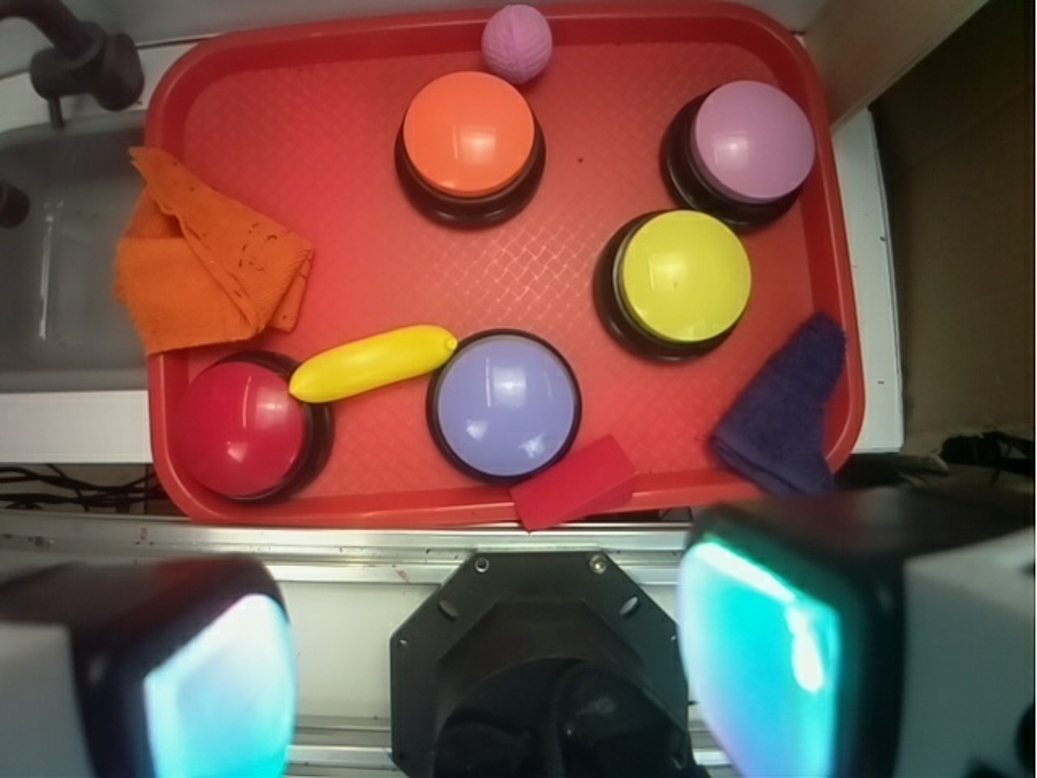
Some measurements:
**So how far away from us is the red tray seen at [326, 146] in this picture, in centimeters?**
Depth: 31.7 cm.

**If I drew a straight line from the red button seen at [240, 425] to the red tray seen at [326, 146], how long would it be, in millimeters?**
It comes to 174 mm.

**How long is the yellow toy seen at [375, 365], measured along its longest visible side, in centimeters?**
Looks like 9.0 cm.

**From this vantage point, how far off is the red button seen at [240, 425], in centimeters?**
The depth is 27.6 cm.

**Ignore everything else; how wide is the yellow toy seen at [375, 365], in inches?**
Probably around 1.1 in.

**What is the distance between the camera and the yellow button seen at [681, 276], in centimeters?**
Roughly 28.3 cm from the viewpoint.

